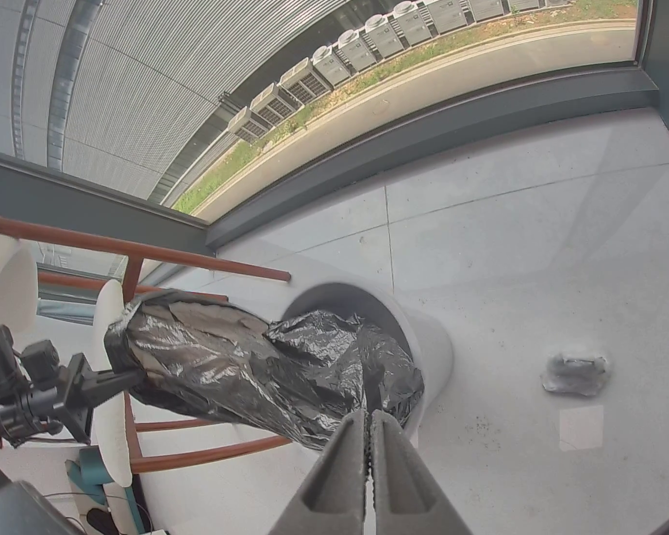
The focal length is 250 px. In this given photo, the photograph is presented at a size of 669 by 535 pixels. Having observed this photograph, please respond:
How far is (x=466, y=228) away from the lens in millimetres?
431

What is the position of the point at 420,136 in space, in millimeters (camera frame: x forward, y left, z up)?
(483, -175, 283)

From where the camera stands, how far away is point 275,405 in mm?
160

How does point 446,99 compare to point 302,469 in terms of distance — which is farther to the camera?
point 302,469

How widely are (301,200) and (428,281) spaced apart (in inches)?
17.32

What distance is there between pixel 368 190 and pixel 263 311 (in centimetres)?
46.1

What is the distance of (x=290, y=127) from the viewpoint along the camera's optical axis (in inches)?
23.31

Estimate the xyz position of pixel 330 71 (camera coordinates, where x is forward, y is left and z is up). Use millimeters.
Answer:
(458, 19, 412)

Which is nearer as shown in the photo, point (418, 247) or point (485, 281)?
point (485, 281)

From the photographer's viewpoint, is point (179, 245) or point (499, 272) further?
point (179, 245)

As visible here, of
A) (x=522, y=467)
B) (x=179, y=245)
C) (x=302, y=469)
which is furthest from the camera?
(x=179, y=245)

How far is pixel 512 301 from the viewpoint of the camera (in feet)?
1.151

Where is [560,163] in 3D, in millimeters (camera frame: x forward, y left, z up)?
(334, -407, 204)

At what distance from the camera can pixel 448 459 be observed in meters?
0.349

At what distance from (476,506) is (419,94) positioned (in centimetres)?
82.1

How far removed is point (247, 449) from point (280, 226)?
61.2cm

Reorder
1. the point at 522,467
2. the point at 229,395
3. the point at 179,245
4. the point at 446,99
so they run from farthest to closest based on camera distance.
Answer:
1. the point at 179,245
2. the point at 446,99
3. the point at 522,467
4. the point at 229,395

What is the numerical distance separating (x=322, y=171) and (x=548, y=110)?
1.755ft

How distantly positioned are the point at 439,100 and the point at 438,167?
0.151m

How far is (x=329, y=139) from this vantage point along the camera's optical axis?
0.603 metres

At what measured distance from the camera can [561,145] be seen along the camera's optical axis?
0.335 m

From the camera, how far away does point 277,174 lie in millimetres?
743

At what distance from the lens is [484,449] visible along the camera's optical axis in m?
0.316
